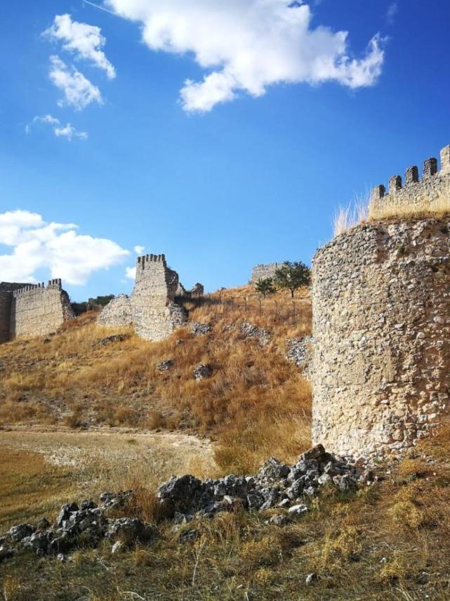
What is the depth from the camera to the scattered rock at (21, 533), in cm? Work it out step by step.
Edges: (9, 537), (33, 525)
Actual span parallel to the image plane ≈ 35.3 cm
Apparent span = √((33 − 9)² + (537 − 525)²) = 27 px
Focal length ≈ 520 px
Distance = focal length × actual span ÷ apparent span = 520 × 35.3 ÷ 27 = 679.9 cm
